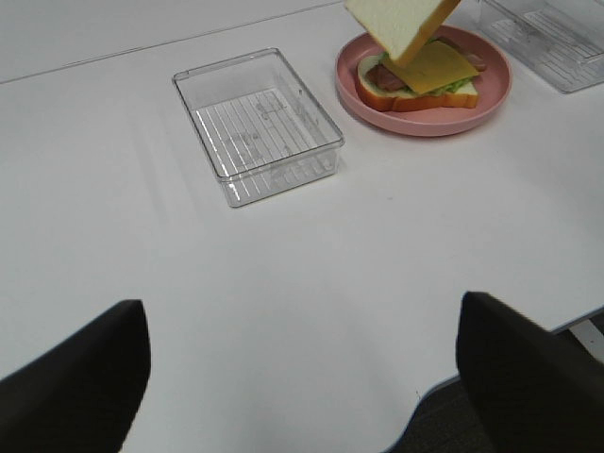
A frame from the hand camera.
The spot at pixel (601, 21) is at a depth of 0.66m.
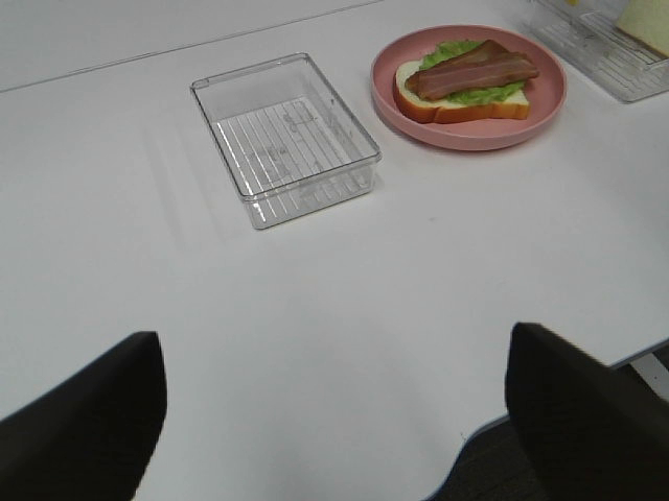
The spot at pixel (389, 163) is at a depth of 0.52m.
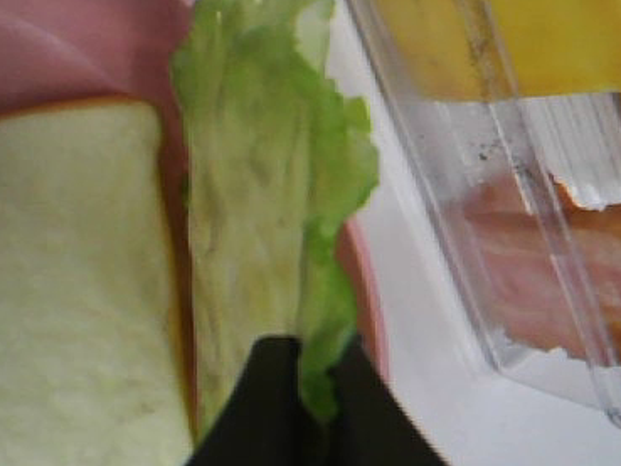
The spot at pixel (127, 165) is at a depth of 0.17m.
